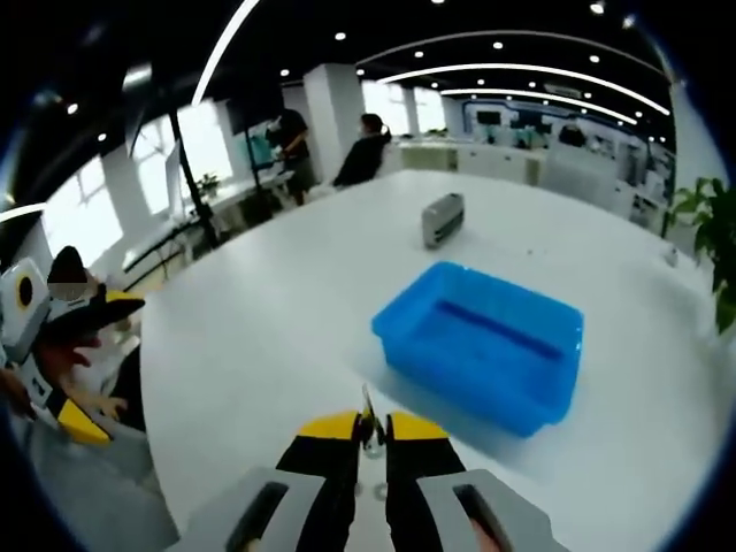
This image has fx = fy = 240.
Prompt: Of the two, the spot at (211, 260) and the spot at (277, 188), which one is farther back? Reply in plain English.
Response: I think the spot at (277, 188).

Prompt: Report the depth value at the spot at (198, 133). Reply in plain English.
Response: Around 8.3ft.

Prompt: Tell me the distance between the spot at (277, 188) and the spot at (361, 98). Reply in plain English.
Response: Close to 8.7ft.

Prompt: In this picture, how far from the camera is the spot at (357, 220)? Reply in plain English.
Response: Roughly 1.8ft from the viewpoint.

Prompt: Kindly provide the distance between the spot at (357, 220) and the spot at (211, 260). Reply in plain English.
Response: Approximately 1.3ft.

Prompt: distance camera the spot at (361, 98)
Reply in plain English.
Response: The depth is 10.1ft.

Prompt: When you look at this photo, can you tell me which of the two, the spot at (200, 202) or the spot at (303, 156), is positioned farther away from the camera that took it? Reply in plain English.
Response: That would be the spot at (303, 156).

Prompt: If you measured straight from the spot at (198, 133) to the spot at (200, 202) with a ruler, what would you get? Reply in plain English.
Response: Best guess: 12.0ft.

